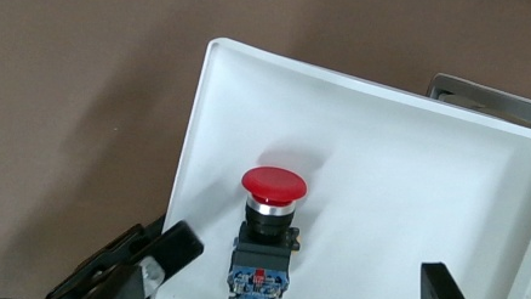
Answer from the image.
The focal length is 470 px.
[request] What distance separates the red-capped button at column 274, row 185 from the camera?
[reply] 27 cm
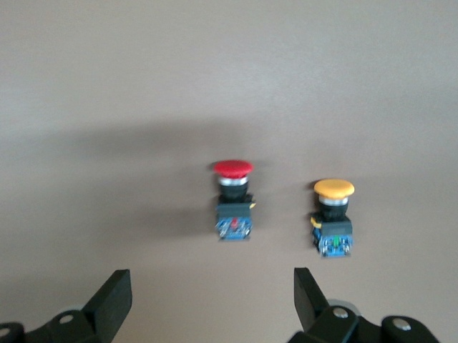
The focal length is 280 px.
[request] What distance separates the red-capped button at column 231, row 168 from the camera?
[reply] 27 cm
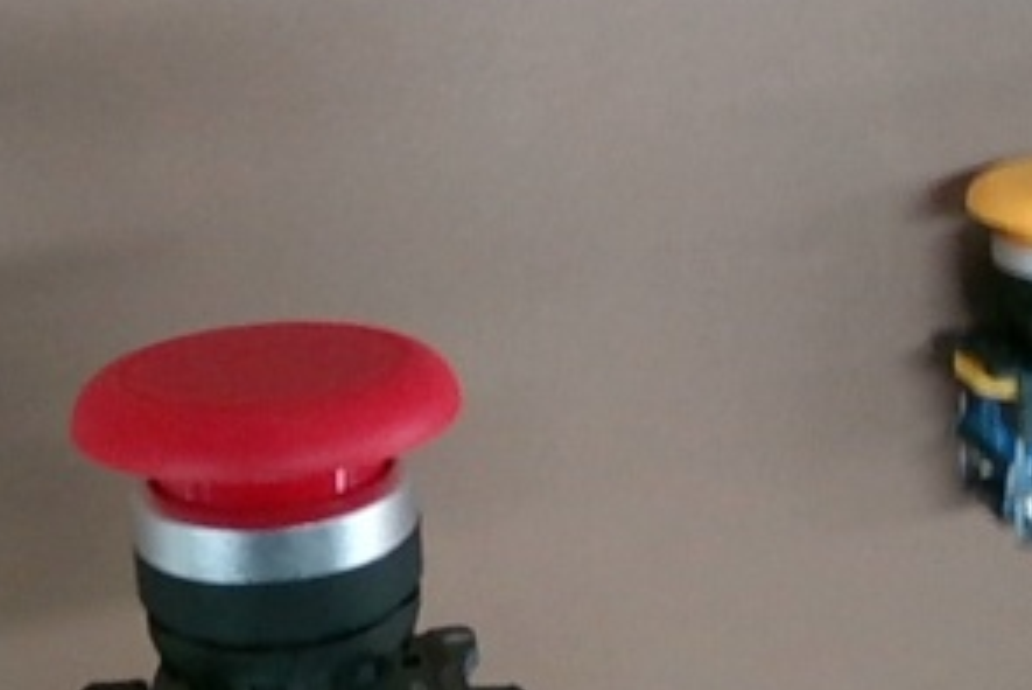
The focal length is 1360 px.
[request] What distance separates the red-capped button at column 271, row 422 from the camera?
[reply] 13 cm
